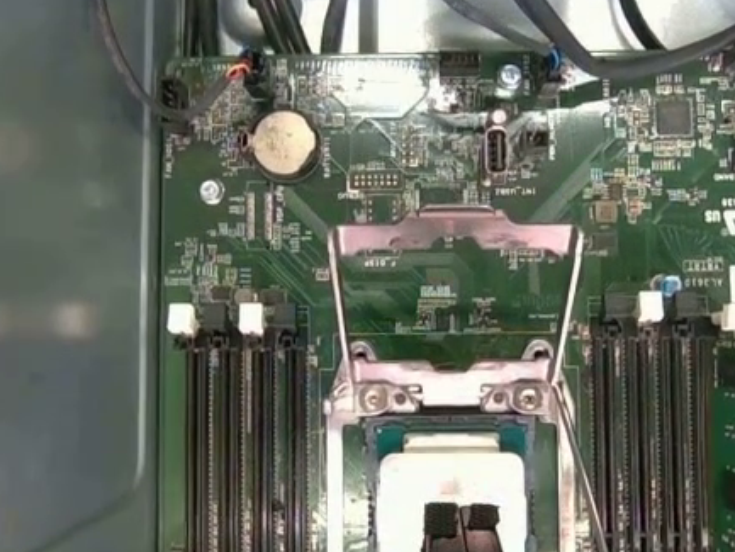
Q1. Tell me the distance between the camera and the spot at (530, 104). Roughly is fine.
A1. 21 cm

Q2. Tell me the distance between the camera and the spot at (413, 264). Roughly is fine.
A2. 21 cm

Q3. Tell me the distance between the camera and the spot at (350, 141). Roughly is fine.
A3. 21 cm

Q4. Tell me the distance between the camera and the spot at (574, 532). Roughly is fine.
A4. 20 cm

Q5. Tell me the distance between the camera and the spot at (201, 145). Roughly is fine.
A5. 22 cm

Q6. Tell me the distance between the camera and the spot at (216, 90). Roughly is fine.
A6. 20 cm

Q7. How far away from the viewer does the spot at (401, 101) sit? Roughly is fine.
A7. 21 cm

